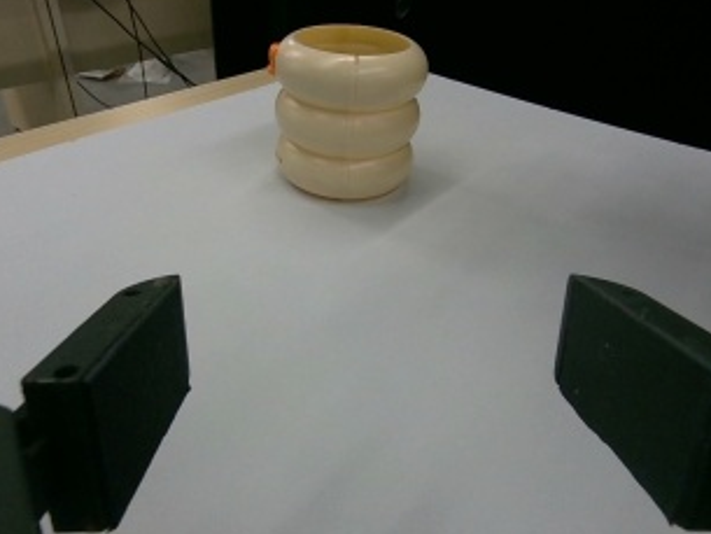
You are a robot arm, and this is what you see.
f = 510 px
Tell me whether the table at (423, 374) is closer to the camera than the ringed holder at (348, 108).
yes

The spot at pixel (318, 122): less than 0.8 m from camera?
yes

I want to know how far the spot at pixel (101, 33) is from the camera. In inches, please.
It's roughly 53.0 in from the lens.

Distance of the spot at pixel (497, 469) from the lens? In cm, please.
20.3 cm.

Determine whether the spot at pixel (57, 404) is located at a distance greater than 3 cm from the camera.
yes

